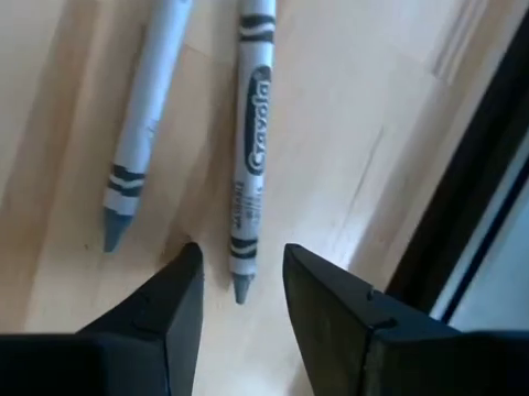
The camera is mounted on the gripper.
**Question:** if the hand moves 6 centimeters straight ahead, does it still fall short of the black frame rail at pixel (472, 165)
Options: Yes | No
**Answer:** No

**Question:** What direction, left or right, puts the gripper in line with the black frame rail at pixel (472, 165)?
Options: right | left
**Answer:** right

